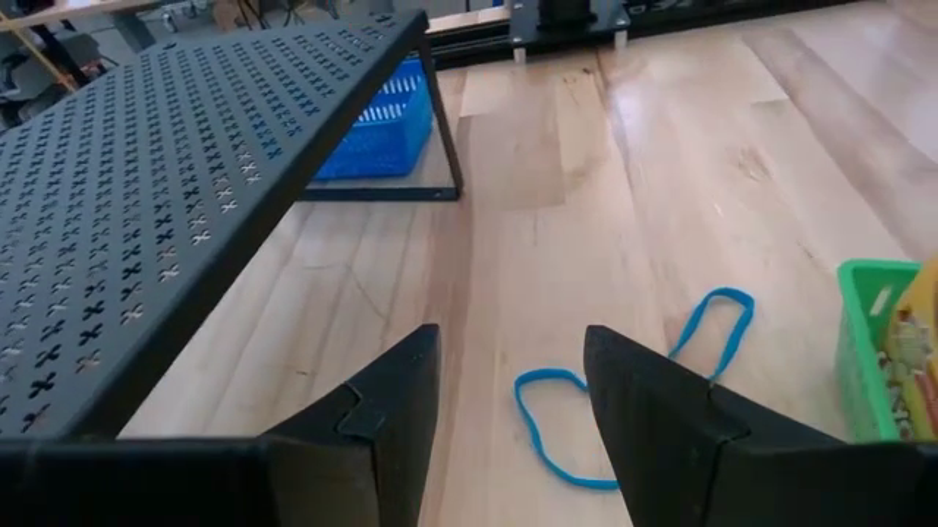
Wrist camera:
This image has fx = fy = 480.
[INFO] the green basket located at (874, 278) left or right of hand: right
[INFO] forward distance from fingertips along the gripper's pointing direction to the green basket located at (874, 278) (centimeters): 8.1
